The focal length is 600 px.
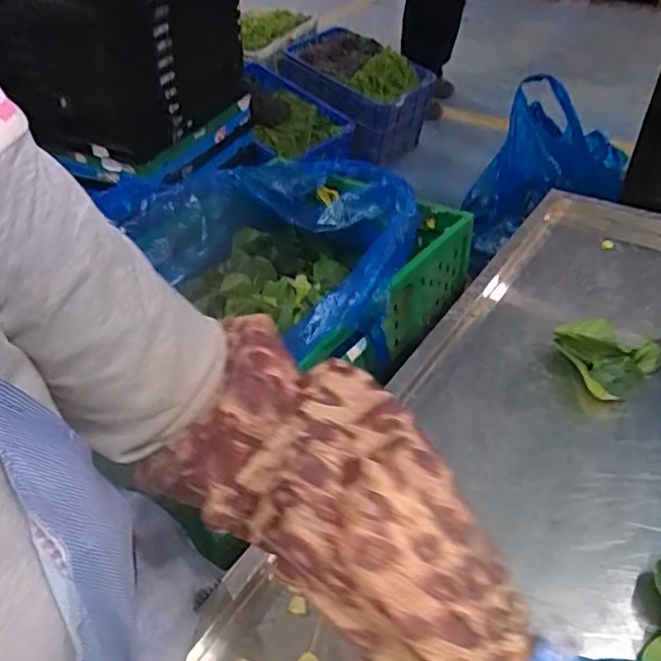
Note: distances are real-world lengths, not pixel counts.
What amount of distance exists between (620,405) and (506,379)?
0.11 meters

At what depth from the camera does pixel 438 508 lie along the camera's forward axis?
28.9 cm

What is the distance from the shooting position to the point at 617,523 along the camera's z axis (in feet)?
1.60

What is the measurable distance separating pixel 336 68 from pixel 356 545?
263.7 cm

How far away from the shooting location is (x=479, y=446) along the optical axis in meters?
0.55

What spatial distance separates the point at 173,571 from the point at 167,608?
27mm

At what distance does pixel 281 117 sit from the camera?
8.626 ft

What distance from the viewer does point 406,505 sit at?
0.28 meters

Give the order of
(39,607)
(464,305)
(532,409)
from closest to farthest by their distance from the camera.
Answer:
1. (39,607)
2. (532,409)
3. (464,305)

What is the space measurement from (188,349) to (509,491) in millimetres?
345

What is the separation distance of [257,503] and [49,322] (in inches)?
5.59

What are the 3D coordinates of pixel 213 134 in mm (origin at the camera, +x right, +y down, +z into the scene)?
(-370, -604, 1985)

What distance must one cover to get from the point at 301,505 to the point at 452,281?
0.73 metres

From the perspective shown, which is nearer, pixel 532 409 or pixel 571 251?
pixel 532 409

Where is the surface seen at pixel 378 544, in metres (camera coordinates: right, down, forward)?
(0.023, 0.102, 0.273)

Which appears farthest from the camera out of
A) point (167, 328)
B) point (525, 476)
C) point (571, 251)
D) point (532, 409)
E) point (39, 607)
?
point (571, 251)

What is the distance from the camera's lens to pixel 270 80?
8.509ft

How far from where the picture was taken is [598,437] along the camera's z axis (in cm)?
55.9

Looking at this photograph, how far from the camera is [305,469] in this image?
0.29 meters

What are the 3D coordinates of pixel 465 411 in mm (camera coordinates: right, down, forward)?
(134, 82, 586)

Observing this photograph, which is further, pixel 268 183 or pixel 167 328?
pixel 268 183

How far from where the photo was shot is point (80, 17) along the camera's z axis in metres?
1.54

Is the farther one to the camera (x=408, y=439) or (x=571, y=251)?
(x=571, y=251)
